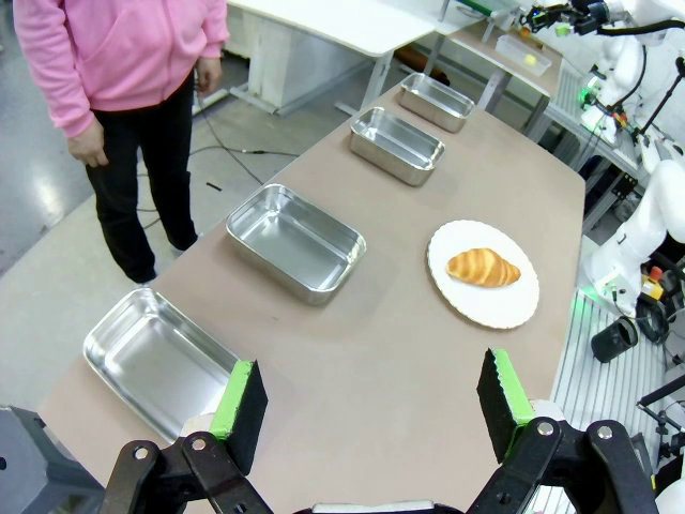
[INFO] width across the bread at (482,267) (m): 0.066
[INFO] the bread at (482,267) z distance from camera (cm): 61.1
